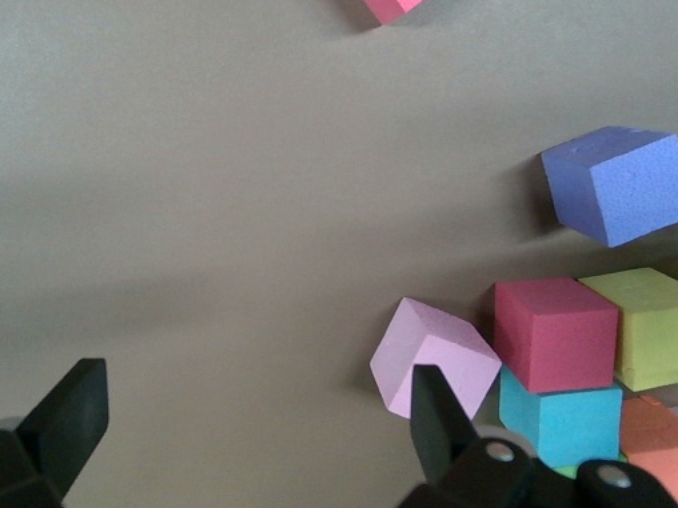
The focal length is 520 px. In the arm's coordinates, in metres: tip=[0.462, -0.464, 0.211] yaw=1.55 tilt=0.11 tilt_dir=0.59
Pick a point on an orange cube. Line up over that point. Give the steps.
Orange cube: pixel (657, 442)
Spot straight below the gripper: (258, 224)
Offset right in the image: about 0.294 m
Offset up in the image: about -0.169 m
Image right, in the arm's axes = (cos(yaw), sin(yaw)) = (cos(1.55), sin(1.55)) = (0.021, 1.000)
Image up, in the arm's axes = (-sin(yaw), cos(yaw)) = (-1.000, 0.021)
Move = offset right * image right + offset up * image up = 0.294 * (0.021, 1.000) + (-0.169) * (-1.000, 0.021) = (0.175, 0.290) m
New position = tip + move = (0.462, -0.464) + (0.175, 0.290) = (0.637, -0.174) m
Distance to move = sqrt(0.175^2 + 0.290^2) = 0.339 m
Lined up before the move (within 0.02 m)? 0.339 >= 0.02, so no
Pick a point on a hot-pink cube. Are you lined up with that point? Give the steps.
Hot-pink cube: pixel (557, 327)
Spot straight below the gripper: (258, 224)
Offset right in the image: about 0.200 m
Offset up in the image: about -0.066 m
Image right, in the arm's axes = (cos(yaw), sin(yaw)) = (cos(1.55), sin(1.55)) = (0.021, 1.000)
Image up, in the arm's axes = (-sin(yaw), cos(yaw)) = (-1.000, 0.021)
Move = offset right * image right + offset up * image up = 0.200 * (0.021, 1.000) + (-0.066) * (-1.000, 0.021) = (0.070, 0.199) m
New position = tip + move = (0.462, -0.464) + (0.070, 0.199) = (0.532, -0.265) m
Distance to move = sqrt(0.070^2 + 0.199^2) = 0.211 m
Lined up (within 0.02 m)? 0.211 >= 0.02, so no
